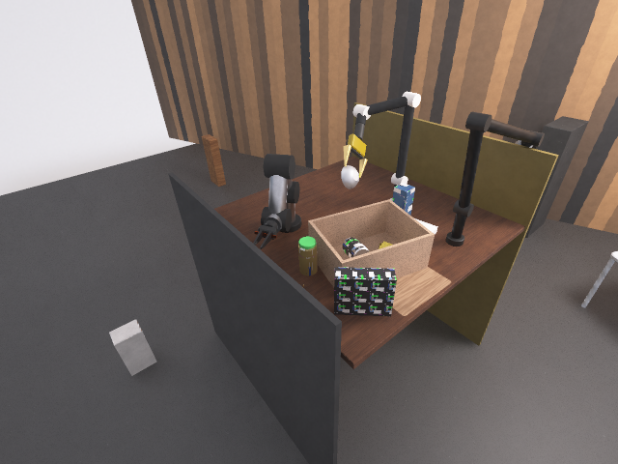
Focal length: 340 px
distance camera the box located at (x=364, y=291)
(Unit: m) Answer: About 1.13 m.
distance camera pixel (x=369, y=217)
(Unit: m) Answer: About 1.51 m.
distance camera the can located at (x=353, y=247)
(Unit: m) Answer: About 1.31 m.
